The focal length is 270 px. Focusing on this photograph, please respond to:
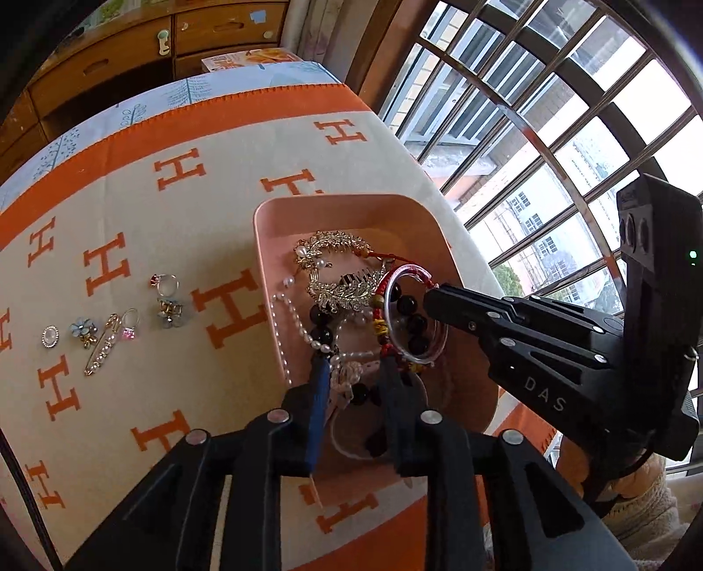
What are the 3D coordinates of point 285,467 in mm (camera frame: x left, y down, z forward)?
(18, 48, 64)

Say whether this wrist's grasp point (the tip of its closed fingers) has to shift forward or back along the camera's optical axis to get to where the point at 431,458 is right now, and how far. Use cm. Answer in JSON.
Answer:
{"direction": "back", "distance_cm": 6.7}

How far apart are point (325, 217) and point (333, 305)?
0.219ft

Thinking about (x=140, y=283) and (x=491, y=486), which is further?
(x=140, y=283)

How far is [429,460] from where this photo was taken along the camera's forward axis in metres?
0.06

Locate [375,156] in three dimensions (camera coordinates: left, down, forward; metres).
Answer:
(-0.028, -0.151, 0.260)

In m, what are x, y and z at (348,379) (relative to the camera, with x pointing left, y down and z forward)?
(0.001, 0.044, 0.144)

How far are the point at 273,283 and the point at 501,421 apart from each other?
22.9cm

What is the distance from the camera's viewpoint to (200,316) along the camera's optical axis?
0.532 feet

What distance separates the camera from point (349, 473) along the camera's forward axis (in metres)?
0.15

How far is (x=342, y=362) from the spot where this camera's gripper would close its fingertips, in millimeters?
38

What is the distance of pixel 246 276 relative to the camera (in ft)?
0.59

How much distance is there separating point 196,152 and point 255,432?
9.88 inches

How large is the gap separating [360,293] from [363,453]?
105 millimetres

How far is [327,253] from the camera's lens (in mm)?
198

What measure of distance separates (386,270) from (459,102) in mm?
576

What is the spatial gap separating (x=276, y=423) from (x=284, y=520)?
125 mm

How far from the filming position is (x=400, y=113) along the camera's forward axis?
2.451 feet

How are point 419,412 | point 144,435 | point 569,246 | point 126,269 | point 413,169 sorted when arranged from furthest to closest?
point 569,246, point 413,169, point 126,269, point 144,435, point 419,412

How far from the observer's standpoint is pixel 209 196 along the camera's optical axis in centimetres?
19.1

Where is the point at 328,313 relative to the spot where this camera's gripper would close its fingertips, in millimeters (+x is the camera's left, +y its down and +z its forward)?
(13, -25, 42)

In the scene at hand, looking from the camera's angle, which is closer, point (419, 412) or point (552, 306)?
point (419, 412)

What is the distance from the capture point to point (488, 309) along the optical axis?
5.18 inches

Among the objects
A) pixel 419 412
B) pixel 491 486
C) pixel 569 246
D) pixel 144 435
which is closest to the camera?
pixel 491 486

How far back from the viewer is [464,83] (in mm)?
825

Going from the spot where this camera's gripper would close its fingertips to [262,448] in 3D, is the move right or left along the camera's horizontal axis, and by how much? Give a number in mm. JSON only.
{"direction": "left", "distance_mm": 24}

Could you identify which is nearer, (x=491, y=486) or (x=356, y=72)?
(x=491, y=486)
